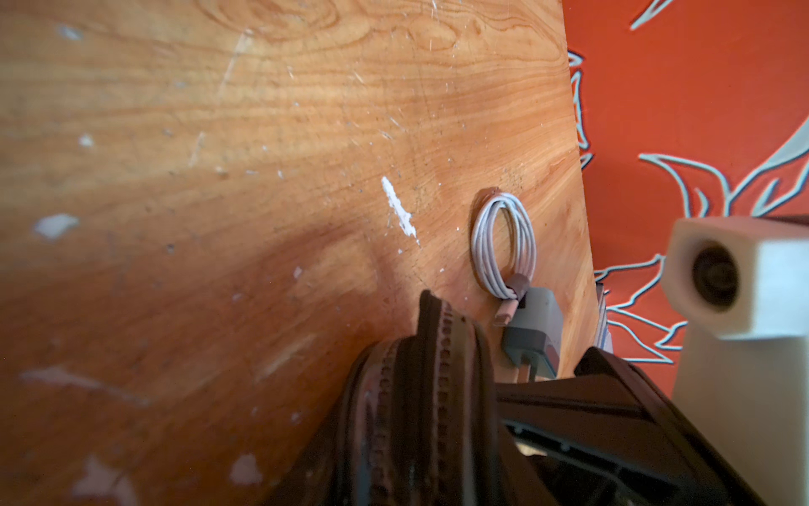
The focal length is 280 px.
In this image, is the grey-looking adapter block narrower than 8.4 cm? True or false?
True

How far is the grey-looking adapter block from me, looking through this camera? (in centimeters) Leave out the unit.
17.2

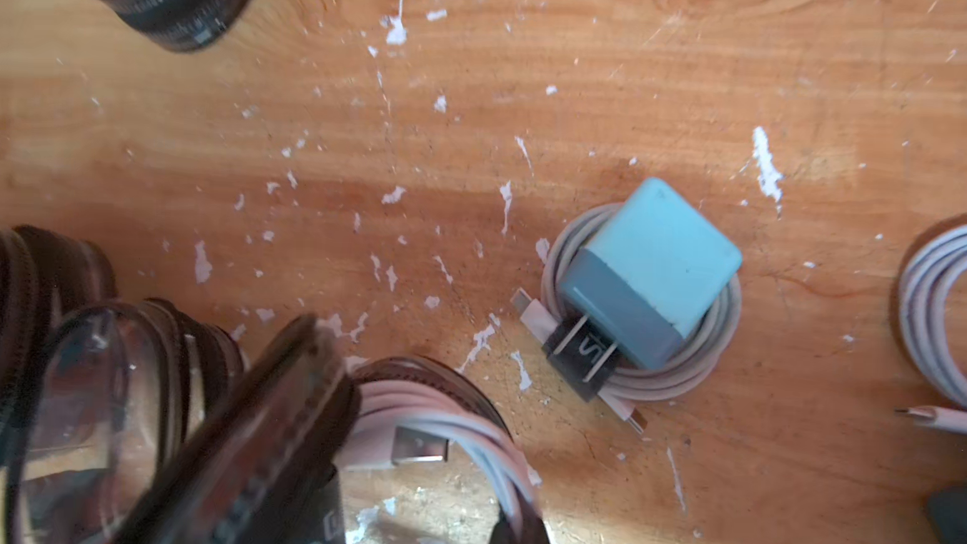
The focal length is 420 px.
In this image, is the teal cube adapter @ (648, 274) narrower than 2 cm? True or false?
False

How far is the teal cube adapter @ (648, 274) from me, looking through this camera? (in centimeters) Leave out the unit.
13.1

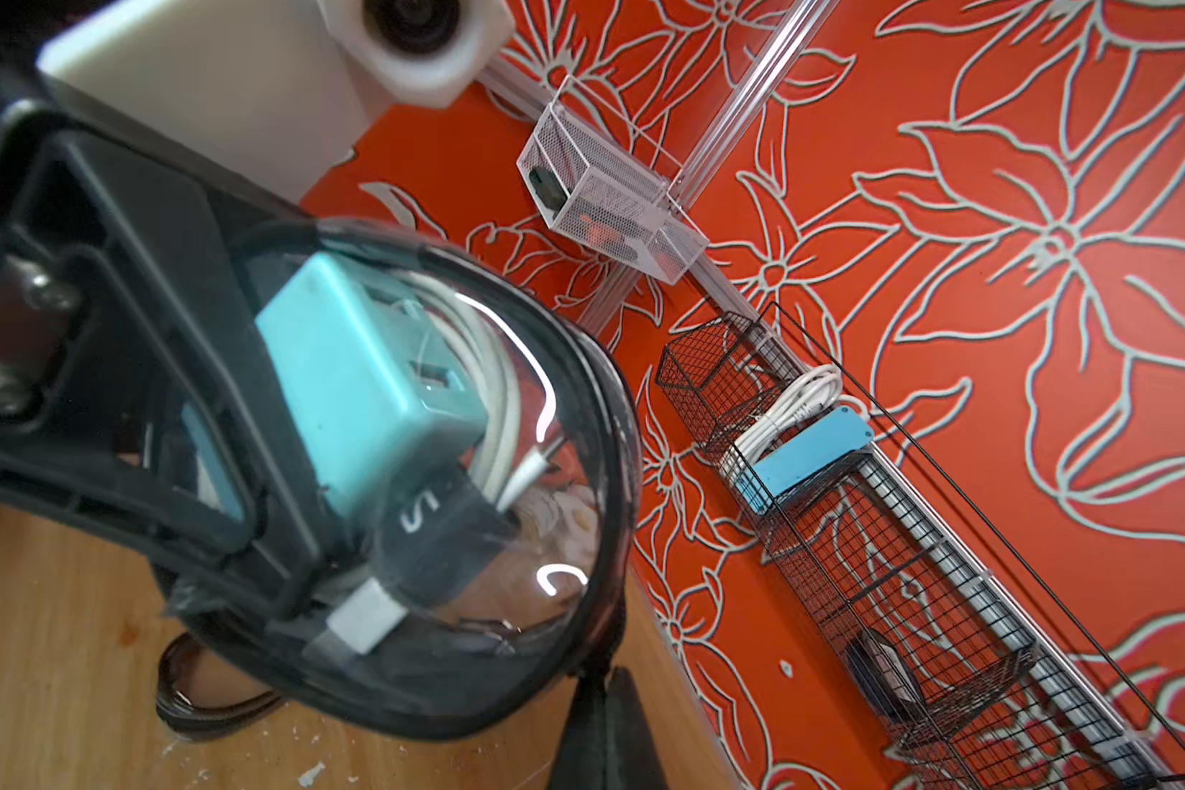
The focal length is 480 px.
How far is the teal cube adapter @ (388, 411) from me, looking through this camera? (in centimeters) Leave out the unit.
8.0

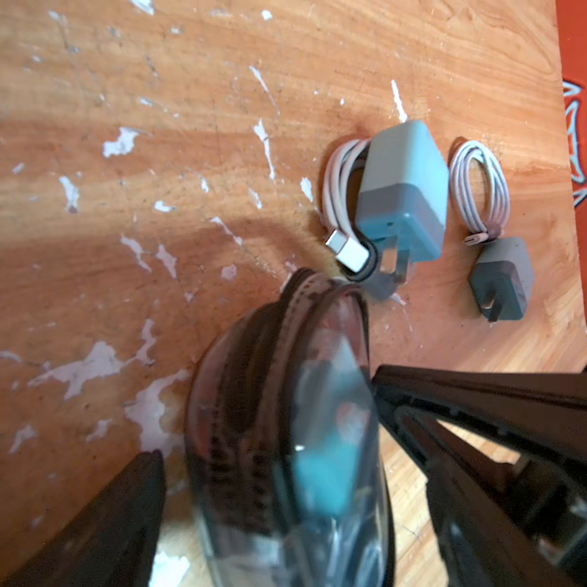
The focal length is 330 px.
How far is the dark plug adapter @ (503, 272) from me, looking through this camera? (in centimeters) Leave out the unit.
21.8

